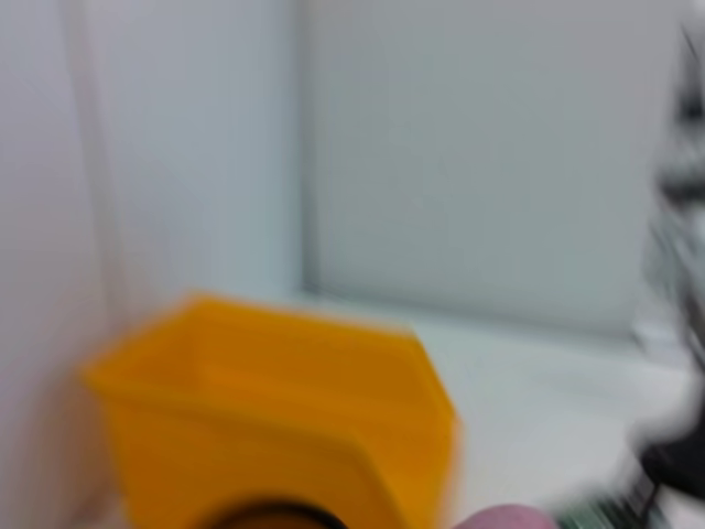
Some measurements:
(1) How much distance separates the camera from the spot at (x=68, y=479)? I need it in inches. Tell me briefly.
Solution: Looking through the camera, the spot at (x=68, y=479) is about 21.1 inches away.
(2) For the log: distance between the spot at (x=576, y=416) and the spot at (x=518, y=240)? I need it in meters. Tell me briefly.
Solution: The straight-line distance between the spot at (x=576, y=416) and the spot at (x=518, y=240) is 0.248 meters.
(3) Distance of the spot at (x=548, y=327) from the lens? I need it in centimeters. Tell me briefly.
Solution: From where the picture was taken, the spot at (x=548, y=327) is about 88.4 centimeters away.
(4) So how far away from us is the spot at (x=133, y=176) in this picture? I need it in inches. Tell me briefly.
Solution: The spot at (x=133, y=176) sits 22.2 inches from the camera.
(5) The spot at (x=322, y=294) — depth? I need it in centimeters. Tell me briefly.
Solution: Relative to the camera, the spot at (x=322, y=294) sits at a depth of 99.7 centimeters.
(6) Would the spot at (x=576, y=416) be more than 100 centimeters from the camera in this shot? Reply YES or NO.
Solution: NO
